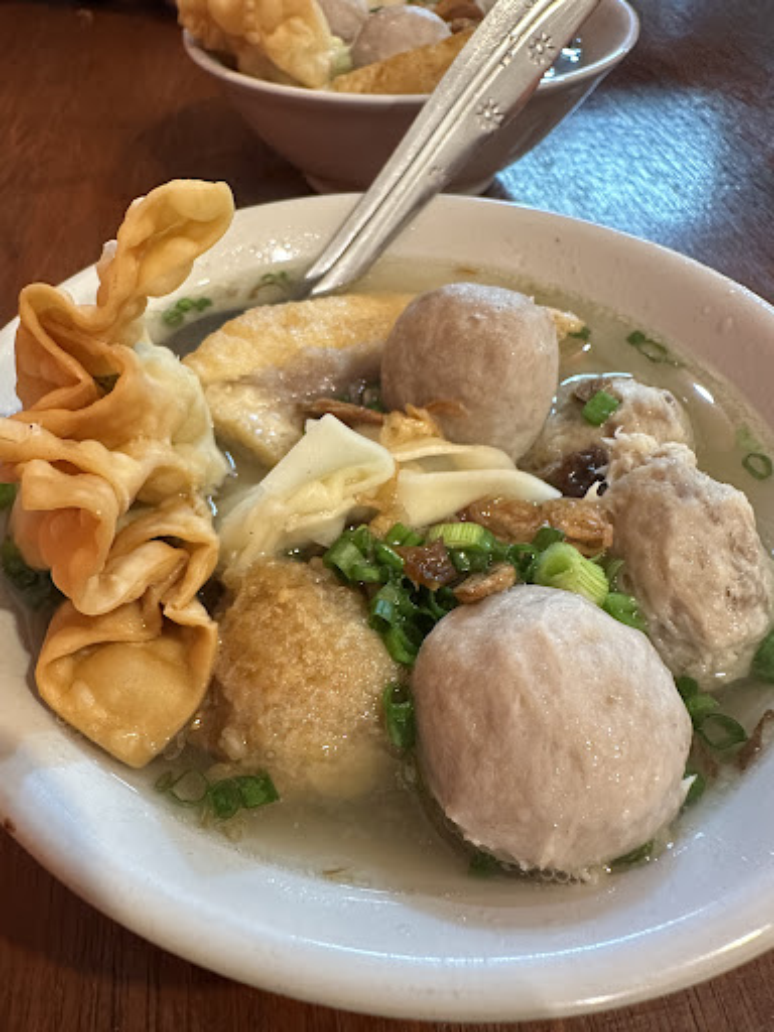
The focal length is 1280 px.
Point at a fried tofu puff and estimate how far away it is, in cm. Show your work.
Pixel: (301, 684)
Edges: (273, 561), (327, 797)
Span in the image = √((327 − 273)² + (797 − 561)²) = 242 px
Actual span ≈ 3.6 cm
Distance = focal length × actual span ÷ span in the image = 1280 × 3.6 ÷ 242 = 19.0 cm
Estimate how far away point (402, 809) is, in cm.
18.6
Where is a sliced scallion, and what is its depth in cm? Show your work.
Pixel: (571, 573)
Edges: (539, 557), (607, 591)
Span in the image = √((607 − 539)² + (591 − 557)²) = 76 px
Actual span ≈ 1.2 cm
Distance = focal length × actual span ÷ span in the image = 1280 × 1.2 ÷ 76 = 20.2 cm
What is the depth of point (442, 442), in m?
0.22
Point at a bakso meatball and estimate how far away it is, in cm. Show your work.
Pixel: (549, 730)
Edges: (450, 613), (643, 841)
Span in the image = √((643 − 450)² + (841 − 613)²) = 299 px
Actual span ≈ 3.9 cm
Distance = focal length × actual span ÷ span in the image = 1280 × 3.9 ÷ 299 = 16.7 cm
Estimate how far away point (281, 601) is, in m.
0.20
